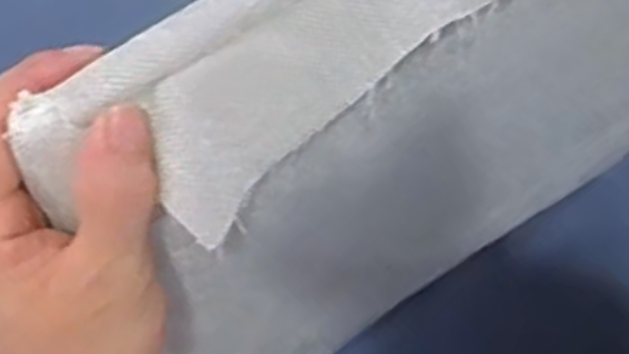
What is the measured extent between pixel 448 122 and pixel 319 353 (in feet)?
0.70

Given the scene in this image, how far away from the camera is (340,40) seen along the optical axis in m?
0.36

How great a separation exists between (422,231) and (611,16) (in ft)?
0.56

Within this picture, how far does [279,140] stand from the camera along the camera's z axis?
361 mm

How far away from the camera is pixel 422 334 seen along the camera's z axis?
67.5 centimetres

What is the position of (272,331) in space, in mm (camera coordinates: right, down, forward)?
(-23, 87, 523)

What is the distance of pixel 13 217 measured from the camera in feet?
1.13

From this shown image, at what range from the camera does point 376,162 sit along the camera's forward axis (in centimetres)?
44.2

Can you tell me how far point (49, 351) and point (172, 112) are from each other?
96 millimetres

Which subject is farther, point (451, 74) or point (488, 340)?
point (488, 340)

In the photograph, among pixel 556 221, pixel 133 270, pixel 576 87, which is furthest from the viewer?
pixel 556 221

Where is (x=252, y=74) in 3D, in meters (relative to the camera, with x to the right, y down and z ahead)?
(-0.023, -0.039, 0.350)

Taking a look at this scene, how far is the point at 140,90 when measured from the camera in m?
0.34

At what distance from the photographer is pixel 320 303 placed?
53.5 centimetres

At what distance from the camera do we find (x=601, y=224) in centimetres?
71.1

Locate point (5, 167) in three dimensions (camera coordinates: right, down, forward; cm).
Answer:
(-10.9, -0.4, 34.2)

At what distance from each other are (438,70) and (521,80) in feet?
0.29

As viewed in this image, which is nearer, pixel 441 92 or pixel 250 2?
pixel 250 2

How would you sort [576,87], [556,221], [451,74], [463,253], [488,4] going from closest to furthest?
[488,4] → [451,74] → [576,87] → [463,253] → [556,221]

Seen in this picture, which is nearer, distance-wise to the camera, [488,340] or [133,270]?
[133,270]

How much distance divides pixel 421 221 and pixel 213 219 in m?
0.23

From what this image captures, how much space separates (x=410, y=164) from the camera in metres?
0.47
